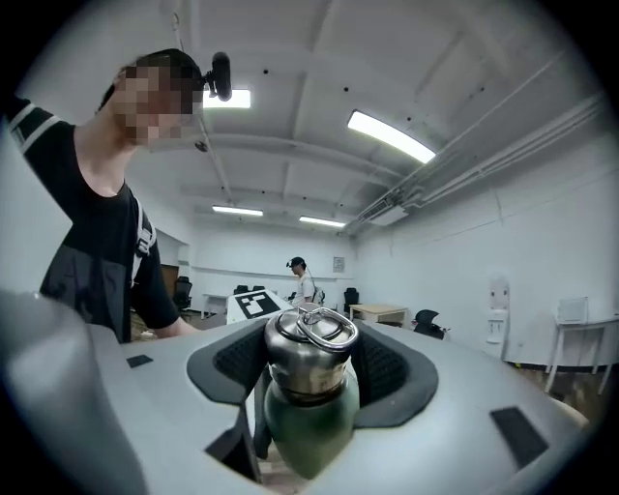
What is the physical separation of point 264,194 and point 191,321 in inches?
164.20

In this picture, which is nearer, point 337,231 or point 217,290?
point 217,290

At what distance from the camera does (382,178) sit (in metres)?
2.64

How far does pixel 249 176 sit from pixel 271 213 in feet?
5.02

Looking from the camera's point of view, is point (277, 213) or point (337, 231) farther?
point (337, 231)

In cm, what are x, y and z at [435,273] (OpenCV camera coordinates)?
(236.5, 45.4, 227.1)

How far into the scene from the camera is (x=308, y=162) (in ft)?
7.75

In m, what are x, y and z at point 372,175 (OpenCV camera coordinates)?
(1.216, -1.463, 2.589)

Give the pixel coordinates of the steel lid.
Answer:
[308,341]

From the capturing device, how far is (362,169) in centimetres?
256.3

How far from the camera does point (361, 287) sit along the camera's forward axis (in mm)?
4652

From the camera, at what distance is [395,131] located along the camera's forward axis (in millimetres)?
1156

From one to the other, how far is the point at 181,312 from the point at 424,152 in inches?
250.42

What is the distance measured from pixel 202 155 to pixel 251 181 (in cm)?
122.4

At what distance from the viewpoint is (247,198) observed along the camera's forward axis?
147.93 inches

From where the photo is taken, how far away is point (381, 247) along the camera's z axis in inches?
155.41

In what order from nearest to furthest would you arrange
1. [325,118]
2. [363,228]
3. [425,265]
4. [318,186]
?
[325,118]
[425,265]
[318,186]
[363,228]

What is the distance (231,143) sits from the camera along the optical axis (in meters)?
2.07
